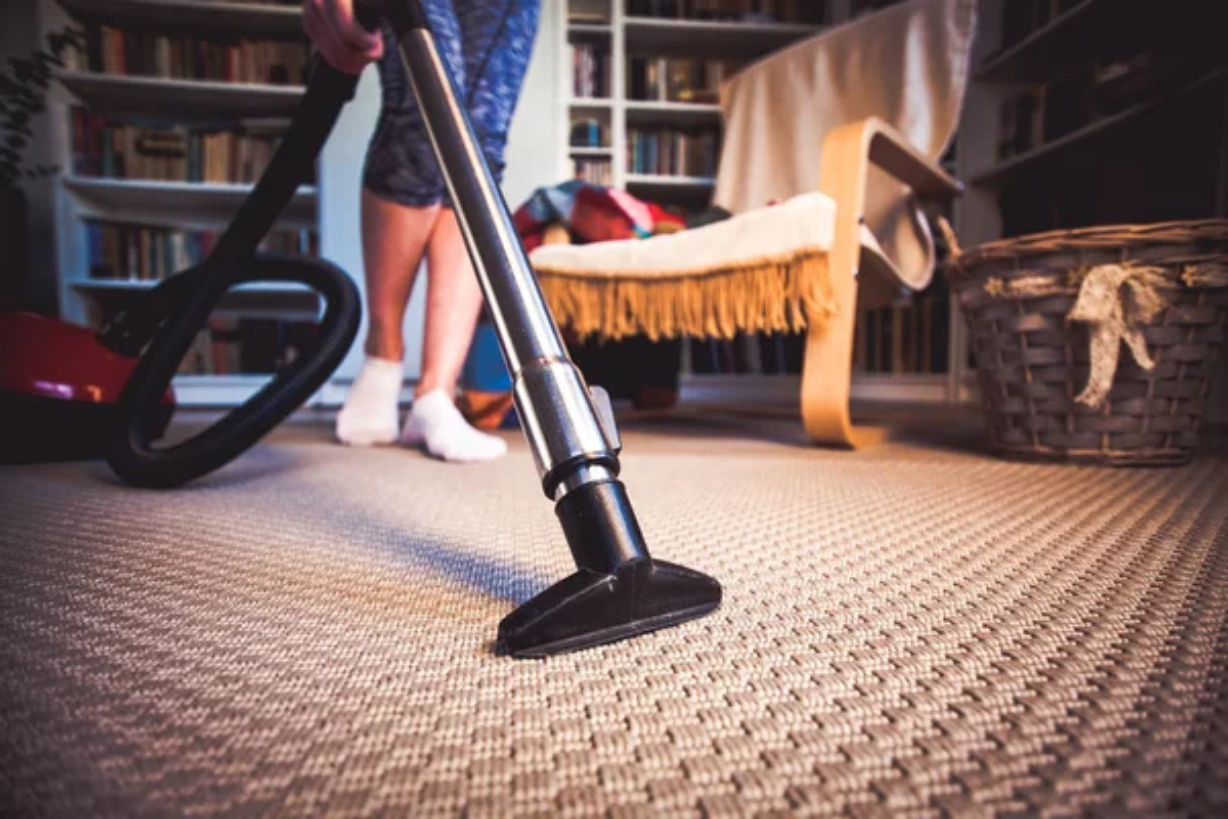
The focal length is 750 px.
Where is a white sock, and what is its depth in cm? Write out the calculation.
Location: (447, 430)
Edge pixels: (410, 412), (500, 455)
Span in pixels = sqrt((500 - 410)^2 + (455 - 412)^2) = 100 px
Actual span ≈ 16.2 cm
Distance = focal length * actual span / span in pixels = 750 * 16.2 / 100 = 121.5 cm
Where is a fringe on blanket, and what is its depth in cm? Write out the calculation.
Location: (694, 299)
Edge pixels: (551, 308), (831, 293)
Span in pixels = sqrt((831 - 551)^2 + (308 - 293)^2) = 280 px
Actual span ≈ 53.2 cm
Distance = focal length * actual span / span in pixels = 750 * 53.2 / 280 = 142.5 cm
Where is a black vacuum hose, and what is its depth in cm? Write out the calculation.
Location: (203, 295)
Edge pixels: (150, 484), (351, 74)
Span in pixels = sqrt((351 - 150)^2 + (484 - 74)^2) = 457 px
Actual span ≈ 60.8 cm
Distance = focal length * actual span / span in pixels = 750 * 60.8 / 457 = 99.8 cm
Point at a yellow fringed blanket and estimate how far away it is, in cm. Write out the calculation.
Location: (696, 275)
Edge pixels: (545, 295), (823, 259)
Span in pixels = sqrt((823 - 545)^2 + (295 - 259)^2) = 280 px
Actual span ≈ 52.6 cm
Distance = focal length * actual span / span in pixels = 750 * 52.6 / 280 = 140.9 cm
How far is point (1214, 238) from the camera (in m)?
1.040
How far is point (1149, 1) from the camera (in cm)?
189.5
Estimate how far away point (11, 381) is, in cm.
111.6
